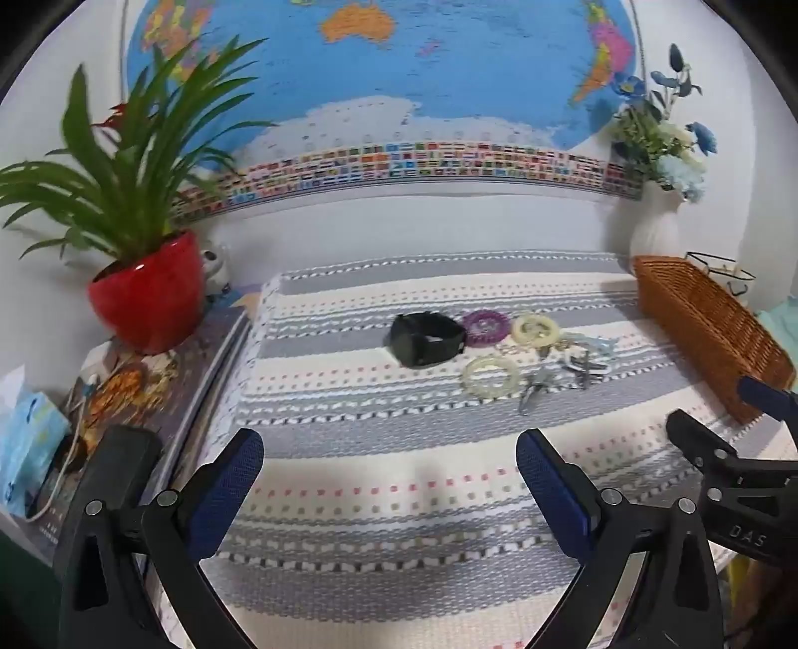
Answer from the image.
**Question:** Should a rope on the red plant pot near (150, 303) be pulled leftwards to centre it in the frame?
**Answer:** No.

**Question:** To get the red plant pot near (150, 303) centred in the shot as soon as possible, should the camera turn right or left?
**Answer:** Left.

